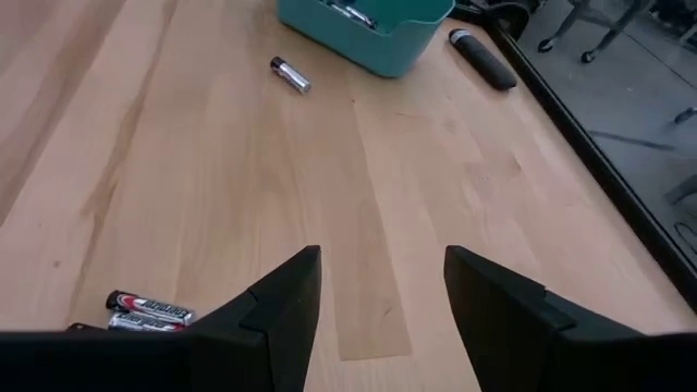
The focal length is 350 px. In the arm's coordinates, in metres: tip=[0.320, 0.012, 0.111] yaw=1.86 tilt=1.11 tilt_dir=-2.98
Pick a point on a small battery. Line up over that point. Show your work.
Small battery: pixel (281, 66)
Going straight down, the gripper lands at: (313, 372)
Error right in the image ≈ -0.057 m
Error up in the image ≈ 0.275 m
Image right, in the arm's axes = (cos(yaw), sin(yaw)) = (cos(1.86), sin(1.86)) = (-0.285, 0.958)
Image up, in the arm's axes = (-sin(yaw), cos(yaw)) = (-0.958, -0.285)
Move = error right × image right + error up × image up = -0.057 × (-0.285, 0.958) + 0.275 × (-0.958, -0.285) = (-0.247, -0.133) m
Target = tip + move = (0.320, 0.012) + (-0.247, -0.133) = (0.073, -0.121) m
Distance to move = √((-0.247)² + (-0.133)²) = 0.281 m
Lined up to begin with (within 0.02 m)? 0.281 ≥ 0.02, so no
